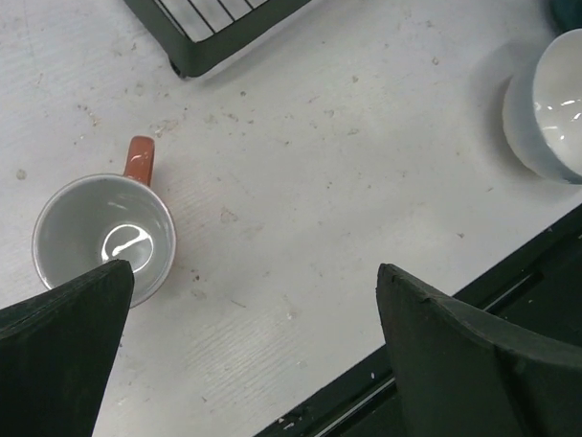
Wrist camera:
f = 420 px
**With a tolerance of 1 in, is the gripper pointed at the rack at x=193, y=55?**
no

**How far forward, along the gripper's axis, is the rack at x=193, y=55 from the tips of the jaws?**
approx. 16.1 cm

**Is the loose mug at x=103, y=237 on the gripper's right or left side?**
left

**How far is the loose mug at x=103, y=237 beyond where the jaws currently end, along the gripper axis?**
approx. 5.7 cm

